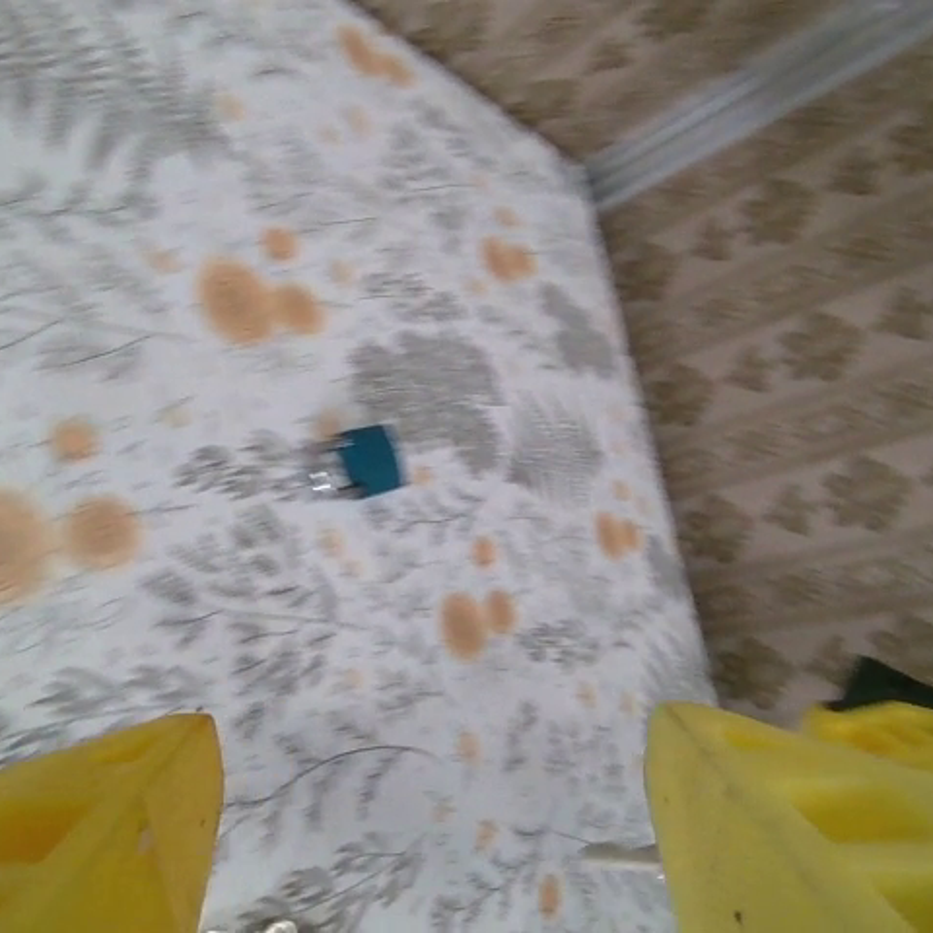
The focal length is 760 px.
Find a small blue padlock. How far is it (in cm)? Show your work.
Position in the image: (356, 465)
Opposite edges: (345, 430), (361, 498)
Size in the image = √((361 − 345)² + (498 − 430)²) = 70 px
Real size ≈ 3.7 cm
Depth = focal length × real size / size in the image = 760 × 3.7 / 70 = 40.2 cm
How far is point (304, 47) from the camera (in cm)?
48.9
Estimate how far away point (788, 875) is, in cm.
5.9
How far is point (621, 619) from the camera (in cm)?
59.3
